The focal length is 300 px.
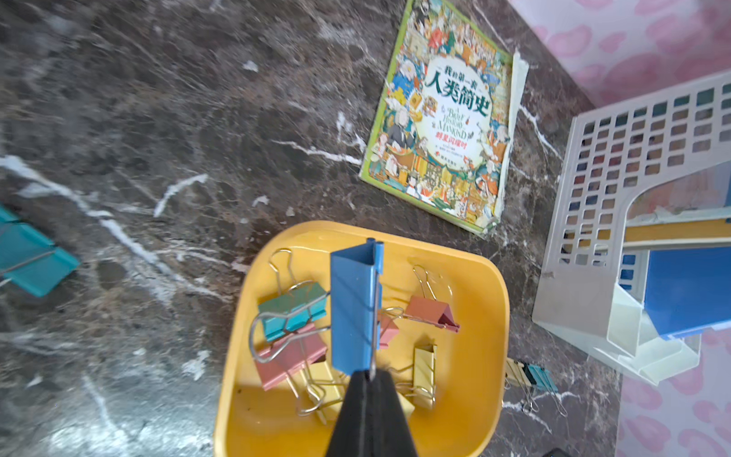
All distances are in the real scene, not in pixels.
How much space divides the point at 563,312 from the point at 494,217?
152 millimetres

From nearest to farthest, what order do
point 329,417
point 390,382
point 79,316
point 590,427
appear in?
point 390,382, point 79,316, point 329,417, point 590,427

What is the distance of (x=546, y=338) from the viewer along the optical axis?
43.2 centimetres

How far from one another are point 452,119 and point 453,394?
277 mm

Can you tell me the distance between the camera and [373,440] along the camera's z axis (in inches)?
2.69

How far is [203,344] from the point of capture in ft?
0.736

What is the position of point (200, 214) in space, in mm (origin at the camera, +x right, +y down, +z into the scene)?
(-120, -10, 224)

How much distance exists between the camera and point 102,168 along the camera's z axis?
19.7 centimetres

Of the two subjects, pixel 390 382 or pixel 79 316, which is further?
pixel 79 316

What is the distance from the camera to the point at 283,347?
237 millimetres

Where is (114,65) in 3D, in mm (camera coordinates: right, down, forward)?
(-166, -102, 200)

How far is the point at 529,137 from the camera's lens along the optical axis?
16.65 inches

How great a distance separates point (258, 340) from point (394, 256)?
0.444 ft

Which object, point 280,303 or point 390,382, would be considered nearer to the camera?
point 390,382

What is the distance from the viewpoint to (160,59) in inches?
8.36

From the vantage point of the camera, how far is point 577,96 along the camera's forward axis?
1.621 feet

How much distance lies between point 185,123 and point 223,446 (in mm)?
196

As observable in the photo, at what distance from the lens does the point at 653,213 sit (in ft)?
1.144

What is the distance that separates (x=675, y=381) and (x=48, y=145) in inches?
36.16

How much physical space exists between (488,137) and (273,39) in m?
0.257

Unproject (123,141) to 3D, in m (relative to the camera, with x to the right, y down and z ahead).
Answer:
(-0.161, -0.054, 0.203)

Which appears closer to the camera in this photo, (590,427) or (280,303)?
(280,303)

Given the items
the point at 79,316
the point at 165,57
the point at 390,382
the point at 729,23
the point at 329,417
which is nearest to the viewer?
the point at 390,382
